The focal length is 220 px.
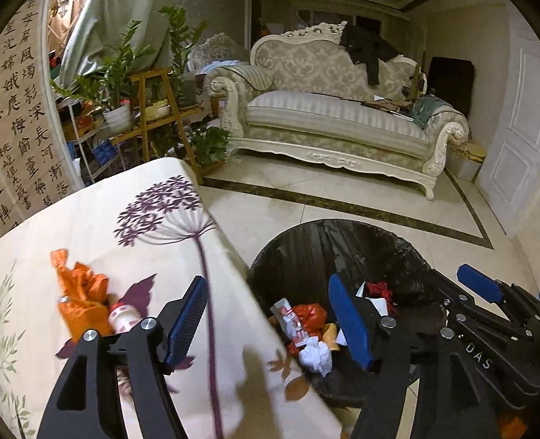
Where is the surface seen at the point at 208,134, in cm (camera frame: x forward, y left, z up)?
(130.0, 39.5, 54.8)

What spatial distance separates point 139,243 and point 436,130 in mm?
1620

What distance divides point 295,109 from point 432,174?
1.05m

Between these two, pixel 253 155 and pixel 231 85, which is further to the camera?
pixel 253 155

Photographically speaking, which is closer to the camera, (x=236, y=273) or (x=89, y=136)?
(x=236, y=273)

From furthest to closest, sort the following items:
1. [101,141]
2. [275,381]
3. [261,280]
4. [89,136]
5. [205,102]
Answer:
1. [205,102]
2. [101,141]
3. [89,136]
4. [261,280]
5. [275,381]

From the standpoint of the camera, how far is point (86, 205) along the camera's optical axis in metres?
0.24

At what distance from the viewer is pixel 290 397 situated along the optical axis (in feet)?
0.33

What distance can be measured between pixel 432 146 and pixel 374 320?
1.56 meters

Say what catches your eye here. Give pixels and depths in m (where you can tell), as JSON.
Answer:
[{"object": "orange bag", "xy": [81, 299]}, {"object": "bin", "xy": [301, 248], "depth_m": 0.323}, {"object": "red tube", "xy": [292, 322], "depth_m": 0.270}, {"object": "tablecloth", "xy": [86, 227], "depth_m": 0.204}, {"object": "small bottle", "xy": [122, 315], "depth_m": 0.114}]

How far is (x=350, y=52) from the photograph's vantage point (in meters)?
1.36

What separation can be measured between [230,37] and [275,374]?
14.236 feet

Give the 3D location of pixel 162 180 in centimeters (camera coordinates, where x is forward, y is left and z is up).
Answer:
(27.0, 14.6, 5.3)

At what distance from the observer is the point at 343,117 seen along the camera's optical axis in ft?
3.90

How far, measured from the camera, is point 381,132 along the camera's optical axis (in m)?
1.15

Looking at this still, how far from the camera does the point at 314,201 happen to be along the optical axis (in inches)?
49.68

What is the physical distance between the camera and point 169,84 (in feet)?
2.83

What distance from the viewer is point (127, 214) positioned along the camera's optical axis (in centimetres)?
22.3
